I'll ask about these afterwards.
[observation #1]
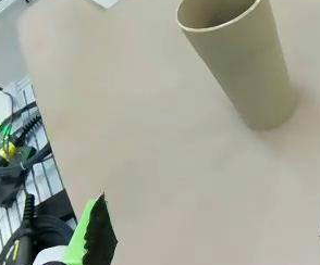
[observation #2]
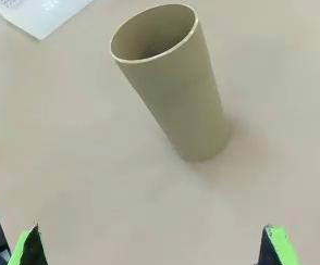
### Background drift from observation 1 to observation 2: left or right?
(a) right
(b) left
(b) left

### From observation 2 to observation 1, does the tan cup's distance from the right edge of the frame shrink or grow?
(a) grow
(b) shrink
(b) shrink

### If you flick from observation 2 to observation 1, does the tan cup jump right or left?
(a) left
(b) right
(b) right

